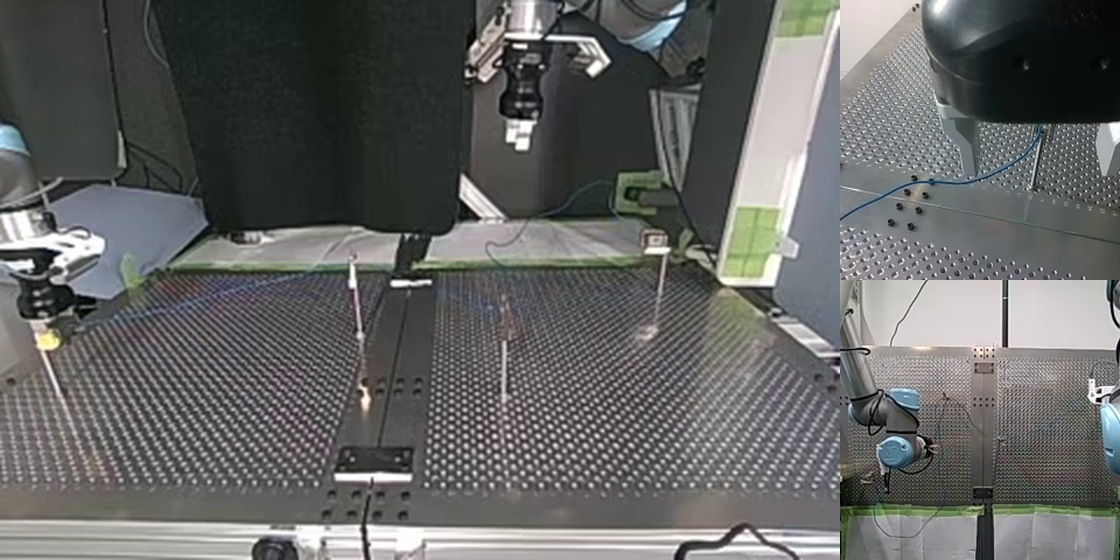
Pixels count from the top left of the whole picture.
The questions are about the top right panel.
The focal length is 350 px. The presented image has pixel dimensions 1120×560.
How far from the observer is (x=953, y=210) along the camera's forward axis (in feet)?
1.836

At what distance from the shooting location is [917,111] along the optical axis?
741mm

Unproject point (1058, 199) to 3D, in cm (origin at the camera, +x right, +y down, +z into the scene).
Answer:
(13.1, 9.8, 57.9)

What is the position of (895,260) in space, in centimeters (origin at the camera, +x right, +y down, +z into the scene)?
(-11.5, 16.6, 49.5)

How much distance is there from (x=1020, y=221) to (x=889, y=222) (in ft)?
0.645

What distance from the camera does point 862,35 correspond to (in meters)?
1.828

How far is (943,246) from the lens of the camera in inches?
20.18

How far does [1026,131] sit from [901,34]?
483 mm

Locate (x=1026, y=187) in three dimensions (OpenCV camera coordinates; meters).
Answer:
(0.078, 0.081, 0.596)

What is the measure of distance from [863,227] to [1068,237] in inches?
11.94

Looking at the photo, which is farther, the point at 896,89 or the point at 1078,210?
the point at 896,89

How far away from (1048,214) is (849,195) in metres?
0.314

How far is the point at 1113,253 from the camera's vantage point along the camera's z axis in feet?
1.655

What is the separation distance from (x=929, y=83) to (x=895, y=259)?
0.432 metres

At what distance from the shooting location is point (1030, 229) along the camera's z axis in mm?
535

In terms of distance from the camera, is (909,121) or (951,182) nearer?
(951,182)

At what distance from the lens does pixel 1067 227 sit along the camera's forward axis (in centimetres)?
53.8

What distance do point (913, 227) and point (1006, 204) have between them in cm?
14.7

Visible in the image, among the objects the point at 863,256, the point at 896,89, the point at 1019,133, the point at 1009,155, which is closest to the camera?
the point at 863,256

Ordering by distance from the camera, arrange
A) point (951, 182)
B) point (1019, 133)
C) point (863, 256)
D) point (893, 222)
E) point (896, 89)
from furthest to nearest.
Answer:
point (896, 89) > point (1019, 133) > point (951, 182) > point (893, 222) > point (863, 256)

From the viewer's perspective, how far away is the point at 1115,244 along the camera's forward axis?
1.693 feet

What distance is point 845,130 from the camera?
2.271 feet

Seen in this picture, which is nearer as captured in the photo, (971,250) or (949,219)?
(971,250)
